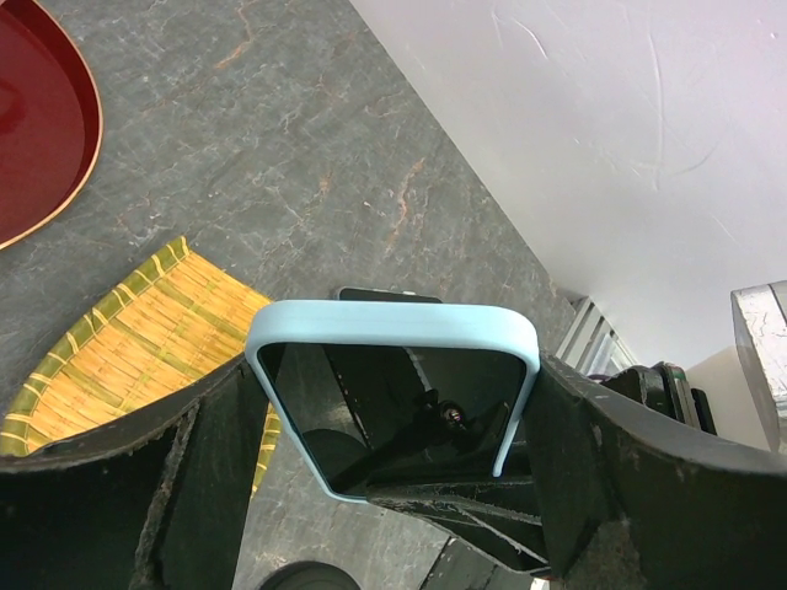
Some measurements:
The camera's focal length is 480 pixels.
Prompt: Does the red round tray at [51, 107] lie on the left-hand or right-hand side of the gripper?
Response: left

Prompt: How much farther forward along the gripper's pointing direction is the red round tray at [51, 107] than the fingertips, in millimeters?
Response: 291

